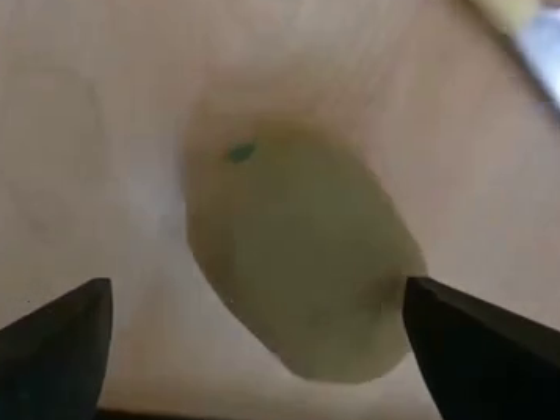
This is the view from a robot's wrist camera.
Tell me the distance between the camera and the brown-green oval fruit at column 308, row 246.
About 12 cm.
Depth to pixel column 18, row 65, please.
The camera is 11 cm from pixel column 18, row 65.
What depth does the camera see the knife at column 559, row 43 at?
Roughly 15 cm from the viewpoint.
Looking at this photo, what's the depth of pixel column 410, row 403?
Depth: 20 cm.
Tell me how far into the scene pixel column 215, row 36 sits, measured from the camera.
That's 13 cm.
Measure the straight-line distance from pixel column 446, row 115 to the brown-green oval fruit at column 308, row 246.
Close to 7 cm.
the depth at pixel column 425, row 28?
The camera is 14 cm from pixel column 425, row 28.
